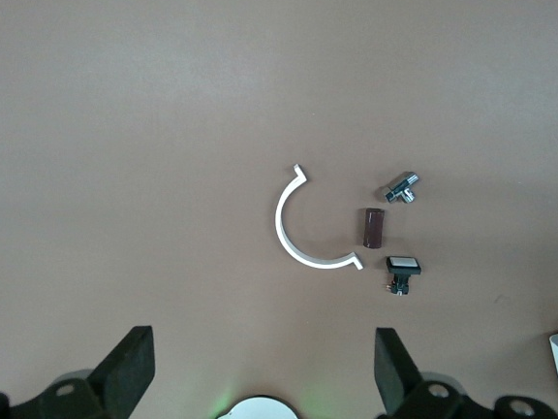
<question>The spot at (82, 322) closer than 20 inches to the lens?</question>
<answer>no</answer>
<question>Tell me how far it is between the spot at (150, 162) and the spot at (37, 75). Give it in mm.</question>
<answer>225</answer>
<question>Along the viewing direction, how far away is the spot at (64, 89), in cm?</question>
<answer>61.0</answer>
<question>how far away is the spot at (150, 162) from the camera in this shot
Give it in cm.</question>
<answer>62.7</answer>
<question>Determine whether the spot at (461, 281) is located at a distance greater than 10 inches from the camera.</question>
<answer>yes</answer>
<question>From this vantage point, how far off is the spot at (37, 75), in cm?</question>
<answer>60.8</answer>
